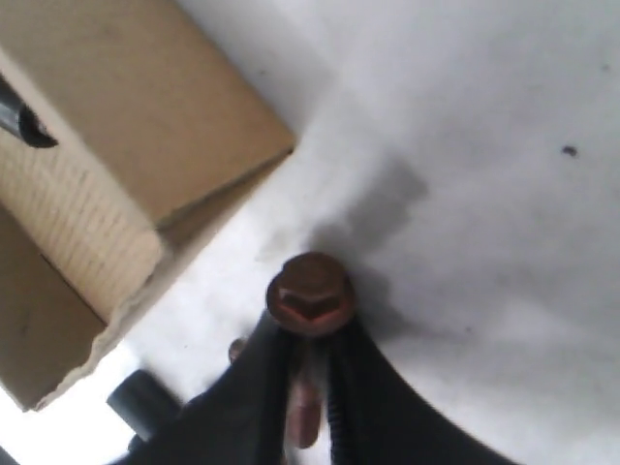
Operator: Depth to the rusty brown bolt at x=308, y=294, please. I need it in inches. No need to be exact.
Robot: 4
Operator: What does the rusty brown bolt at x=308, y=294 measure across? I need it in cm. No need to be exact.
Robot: 2
